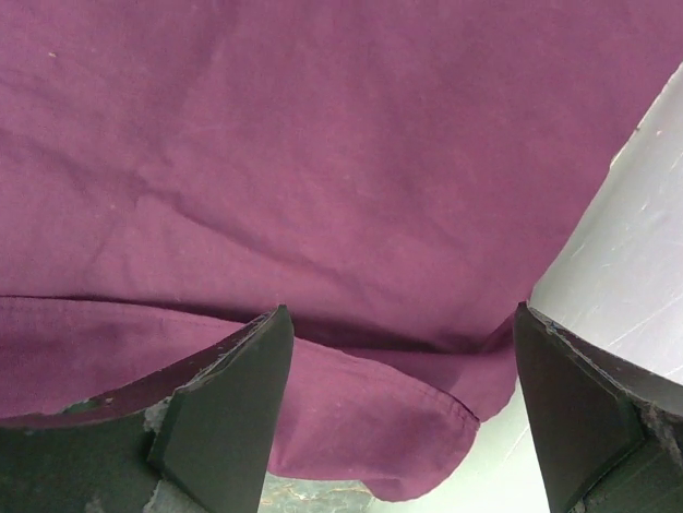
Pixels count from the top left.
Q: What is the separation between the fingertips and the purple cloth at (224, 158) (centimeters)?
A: 12.9
